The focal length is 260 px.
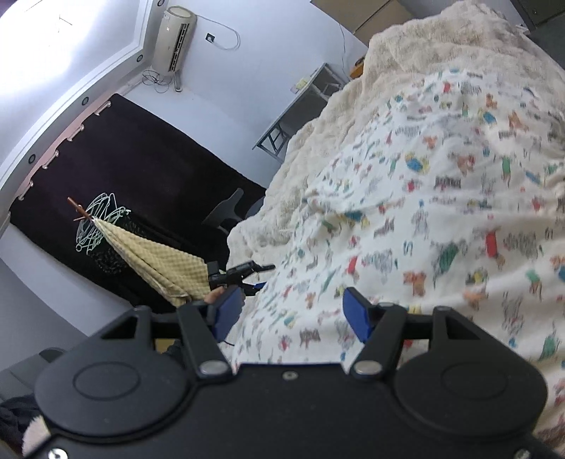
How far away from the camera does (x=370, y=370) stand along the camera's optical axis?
2.14 inches

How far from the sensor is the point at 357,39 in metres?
1.44

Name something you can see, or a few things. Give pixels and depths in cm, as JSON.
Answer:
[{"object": "grey folding table", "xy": [299, 106], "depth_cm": 198.1}, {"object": "air conditioner", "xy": [175, 39], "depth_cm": 185.7}, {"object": "cream fluffy blanket", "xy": [441, 49], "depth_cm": 37.3}, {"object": "yellow waffle cloth", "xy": [159, 261], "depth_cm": 143.2}, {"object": "dark curtain", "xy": [141, 169], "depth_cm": 188.3}]

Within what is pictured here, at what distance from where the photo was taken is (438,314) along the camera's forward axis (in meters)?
0.08

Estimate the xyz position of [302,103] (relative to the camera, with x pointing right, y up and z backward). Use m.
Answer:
(0.092, 1.033, -1.931)

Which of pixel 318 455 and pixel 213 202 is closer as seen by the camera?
pixel 318 455

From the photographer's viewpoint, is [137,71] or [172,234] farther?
[137,71]

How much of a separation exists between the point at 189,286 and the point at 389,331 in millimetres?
1559

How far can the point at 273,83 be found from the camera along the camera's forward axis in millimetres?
2099

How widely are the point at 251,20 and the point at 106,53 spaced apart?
150.0cm

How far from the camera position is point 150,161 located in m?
1.95

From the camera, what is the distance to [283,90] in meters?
2.13

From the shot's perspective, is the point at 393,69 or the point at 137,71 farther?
the point at 137,71

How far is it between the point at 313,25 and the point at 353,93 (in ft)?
3.21

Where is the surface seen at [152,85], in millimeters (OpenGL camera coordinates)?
(-1538, 1614, -2267)

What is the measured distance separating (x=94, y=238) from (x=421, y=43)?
1.83 m

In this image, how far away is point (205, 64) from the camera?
2.14 meters

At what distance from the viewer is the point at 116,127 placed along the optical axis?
1.86m
